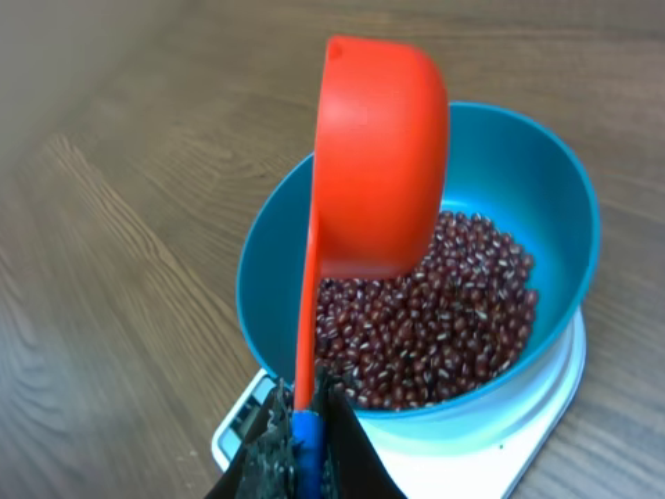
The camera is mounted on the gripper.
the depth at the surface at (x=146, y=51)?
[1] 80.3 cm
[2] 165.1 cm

1

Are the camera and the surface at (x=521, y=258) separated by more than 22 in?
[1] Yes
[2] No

2

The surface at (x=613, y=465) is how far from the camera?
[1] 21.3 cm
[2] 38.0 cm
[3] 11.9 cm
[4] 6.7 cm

1

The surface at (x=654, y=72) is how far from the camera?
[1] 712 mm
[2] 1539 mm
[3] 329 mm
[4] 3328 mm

3

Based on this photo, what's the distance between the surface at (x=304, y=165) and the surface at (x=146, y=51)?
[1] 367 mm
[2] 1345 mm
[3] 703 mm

3

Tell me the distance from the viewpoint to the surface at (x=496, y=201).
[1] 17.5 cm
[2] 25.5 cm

2

